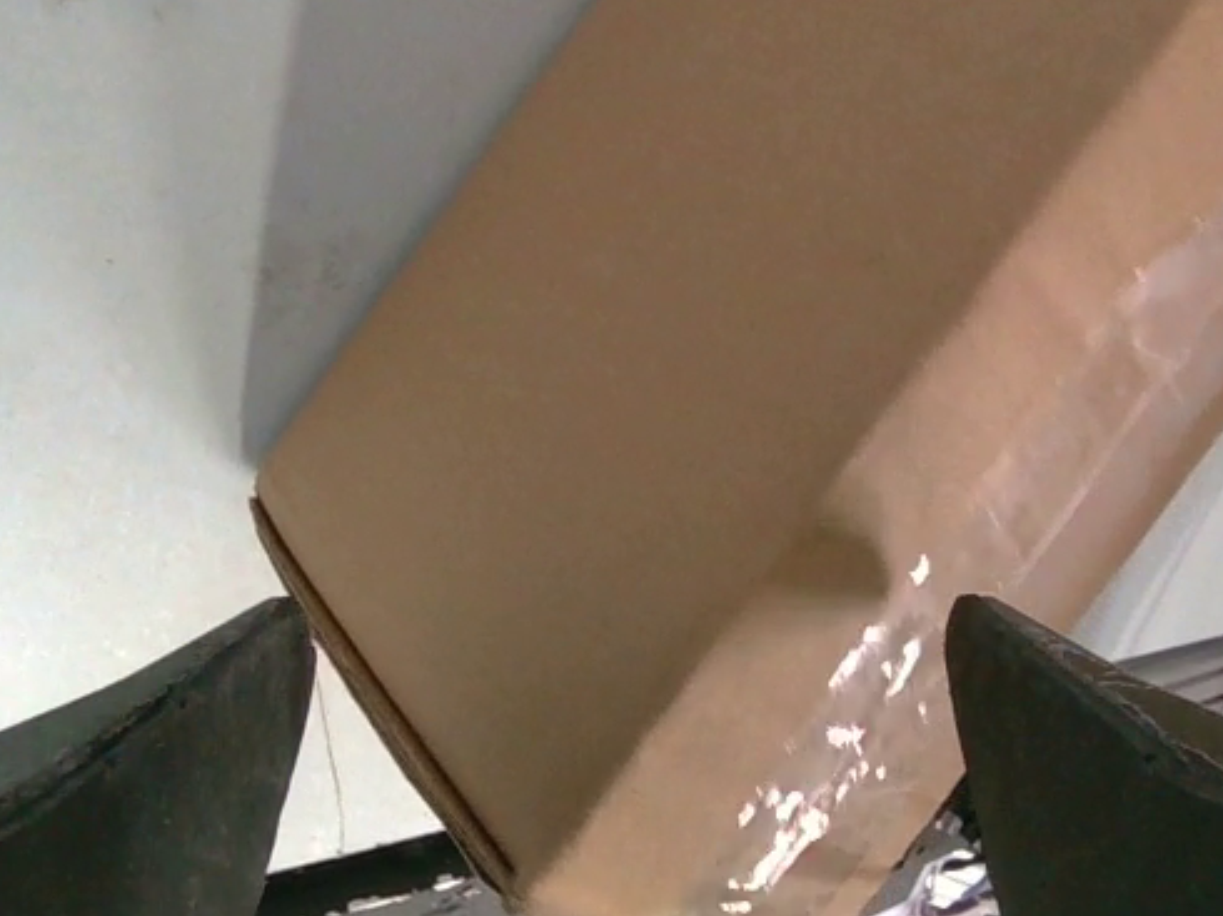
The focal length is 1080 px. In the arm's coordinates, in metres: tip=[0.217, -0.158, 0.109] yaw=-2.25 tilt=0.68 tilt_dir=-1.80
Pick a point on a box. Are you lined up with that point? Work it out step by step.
Box: at (882, 250)
Spot straight below the gripper: (613, 599)
Offset right in the picture ~ 0.045 m
Offset up in the picture ~ 0.041 m
Picture right, in the arm's axes = (cos(yaw), sin(yaw)) = (cos(-2.25), sin(-2.25)) = (-0.628, -0.778)
Picture up, in the arm's axes = (-sin(yaw), cos(yaw)) = (0.778, -0.628)
Move = offset right * picture right + offset up * picture up = 0.045 * (-0.628, -0.778) + 0.041 * (0.778, -0.628) = (0.004, -0.061) m
Target = tip + move = (0.217, -0.158) + (0.004, -0.061) = (0.221, -0.219) m
Distance to move = sqrt(0.004**2 + (-0.061)**2) = 0.061 m
Lined up (within 0.02 m)? 0.061 >= 0.02, so no
